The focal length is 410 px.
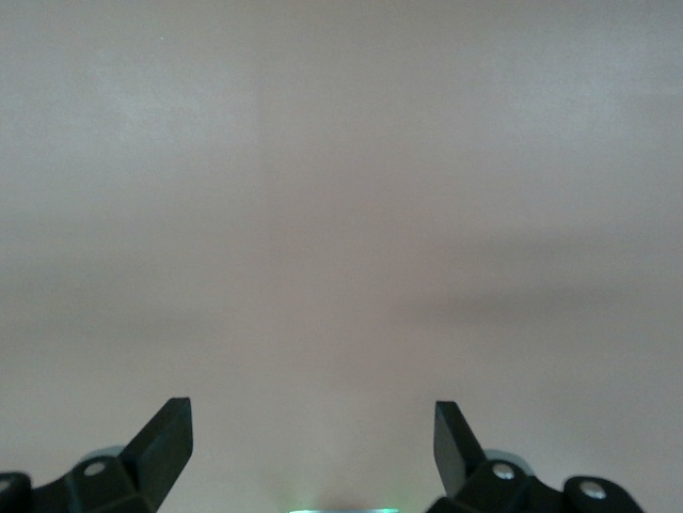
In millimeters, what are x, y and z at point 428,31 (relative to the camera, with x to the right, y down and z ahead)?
(102, -275, 498)

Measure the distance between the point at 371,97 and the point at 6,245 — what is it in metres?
0.530

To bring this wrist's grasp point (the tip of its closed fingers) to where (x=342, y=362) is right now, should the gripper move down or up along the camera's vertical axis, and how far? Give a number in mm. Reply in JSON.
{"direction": "down", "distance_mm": 94}

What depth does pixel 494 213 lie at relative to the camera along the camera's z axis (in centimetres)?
55.4

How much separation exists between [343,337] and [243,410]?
19.4 centimetres

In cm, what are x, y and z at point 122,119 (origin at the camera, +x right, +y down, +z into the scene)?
(-28.2, -17.7, 52.1)

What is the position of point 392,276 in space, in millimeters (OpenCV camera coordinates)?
(67, 25, 575)

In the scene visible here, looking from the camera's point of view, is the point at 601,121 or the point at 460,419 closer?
the point at 460,419

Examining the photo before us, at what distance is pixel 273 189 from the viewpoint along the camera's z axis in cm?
54.4

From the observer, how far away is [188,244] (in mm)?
562

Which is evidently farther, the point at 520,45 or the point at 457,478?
the point at 520,45

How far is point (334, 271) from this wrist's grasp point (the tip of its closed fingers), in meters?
0.412

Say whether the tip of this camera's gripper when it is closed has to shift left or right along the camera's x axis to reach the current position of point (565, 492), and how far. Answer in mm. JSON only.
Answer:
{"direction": "right", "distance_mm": 64}

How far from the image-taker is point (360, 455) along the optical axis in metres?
0.647

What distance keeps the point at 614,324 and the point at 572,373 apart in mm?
94

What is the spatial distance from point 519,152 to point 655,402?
1.465ft

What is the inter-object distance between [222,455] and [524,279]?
0.530 m

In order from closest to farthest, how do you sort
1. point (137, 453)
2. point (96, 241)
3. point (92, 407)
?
point (137, 453) < point (96, 241) < point (92, 407)

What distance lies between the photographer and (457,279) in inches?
22.73

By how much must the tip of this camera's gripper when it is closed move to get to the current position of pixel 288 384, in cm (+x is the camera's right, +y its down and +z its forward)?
(-7.2, 12.8, 45.2)

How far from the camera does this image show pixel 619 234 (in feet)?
1.846

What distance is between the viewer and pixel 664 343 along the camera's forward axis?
603 mm

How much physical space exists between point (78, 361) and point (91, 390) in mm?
49

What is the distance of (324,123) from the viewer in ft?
1.719

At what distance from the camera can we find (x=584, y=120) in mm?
525

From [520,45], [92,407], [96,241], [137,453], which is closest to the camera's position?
[137,453]
